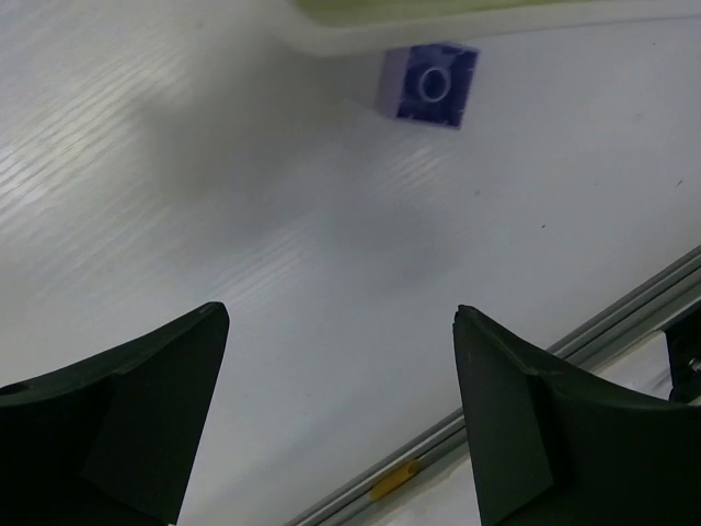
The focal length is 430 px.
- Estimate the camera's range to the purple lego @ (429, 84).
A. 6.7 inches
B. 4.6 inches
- A. 6.7 inches
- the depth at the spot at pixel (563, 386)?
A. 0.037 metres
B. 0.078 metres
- B. 0.078 metres
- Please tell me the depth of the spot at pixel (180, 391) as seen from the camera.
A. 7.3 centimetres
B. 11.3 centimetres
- B. 11.3 centimetres
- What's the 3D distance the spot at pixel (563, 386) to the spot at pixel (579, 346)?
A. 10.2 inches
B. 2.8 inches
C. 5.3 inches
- A. 10.2 inches
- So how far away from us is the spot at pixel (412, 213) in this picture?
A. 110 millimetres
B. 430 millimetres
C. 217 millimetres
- C. 217 millimetres
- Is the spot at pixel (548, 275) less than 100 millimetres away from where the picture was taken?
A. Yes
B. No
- B. No
